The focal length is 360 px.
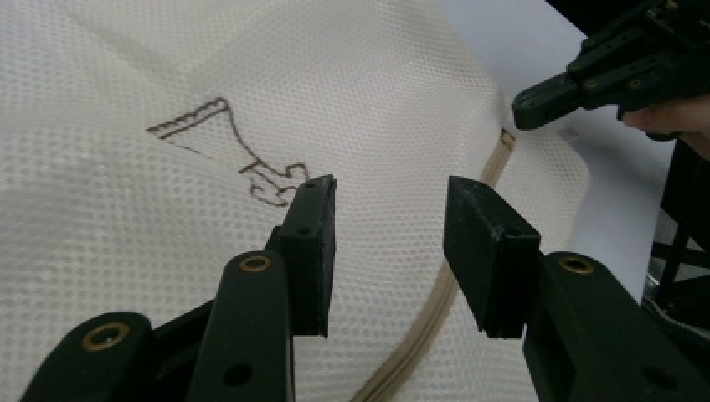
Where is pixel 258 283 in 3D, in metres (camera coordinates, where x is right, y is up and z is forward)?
(-0.018, -0.016, 0.069)

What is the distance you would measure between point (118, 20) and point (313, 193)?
17.6 centimetres

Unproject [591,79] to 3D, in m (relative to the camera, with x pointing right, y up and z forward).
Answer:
(0.156, 0.080, 0.237)

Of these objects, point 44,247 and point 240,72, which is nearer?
point 44,247

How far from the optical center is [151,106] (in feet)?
0.609

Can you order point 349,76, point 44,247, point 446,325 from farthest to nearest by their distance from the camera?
1. point 349,76
2. point 446,325
3. point 44,247

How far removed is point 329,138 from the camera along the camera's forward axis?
216mm

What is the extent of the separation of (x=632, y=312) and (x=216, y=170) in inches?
6.43

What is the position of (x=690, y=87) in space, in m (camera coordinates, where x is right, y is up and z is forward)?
(0.205, 0.069, 0.221)

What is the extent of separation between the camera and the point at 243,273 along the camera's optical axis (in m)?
0.072

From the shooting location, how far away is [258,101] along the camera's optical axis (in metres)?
0.208

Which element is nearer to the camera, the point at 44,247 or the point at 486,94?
the point at 44,247

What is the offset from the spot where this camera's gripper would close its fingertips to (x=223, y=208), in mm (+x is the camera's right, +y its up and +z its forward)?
(-69, -1, 51)

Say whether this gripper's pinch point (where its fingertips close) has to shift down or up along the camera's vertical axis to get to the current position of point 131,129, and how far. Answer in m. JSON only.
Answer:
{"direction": "up", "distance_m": 0.034}

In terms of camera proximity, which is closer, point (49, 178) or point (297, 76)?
point (49, 178)

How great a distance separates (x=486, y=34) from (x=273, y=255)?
322 millimetres

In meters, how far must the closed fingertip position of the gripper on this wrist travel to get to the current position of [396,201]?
0.101

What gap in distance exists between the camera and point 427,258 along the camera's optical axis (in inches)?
7.77

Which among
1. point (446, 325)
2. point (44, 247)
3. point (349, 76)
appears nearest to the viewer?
point (44, 247)

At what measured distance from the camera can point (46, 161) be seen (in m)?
0.139

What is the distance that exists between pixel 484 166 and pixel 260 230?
16.0cm

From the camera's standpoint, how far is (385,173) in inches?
8.63

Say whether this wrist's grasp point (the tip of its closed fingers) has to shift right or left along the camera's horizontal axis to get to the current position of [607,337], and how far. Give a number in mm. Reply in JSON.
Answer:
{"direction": "right", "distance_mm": 29}

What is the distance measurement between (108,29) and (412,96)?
183mm

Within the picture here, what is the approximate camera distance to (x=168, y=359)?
68 millimetres

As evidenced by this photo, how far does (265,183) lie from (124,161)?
63 mm

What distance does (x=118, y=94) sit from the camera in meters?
0.180
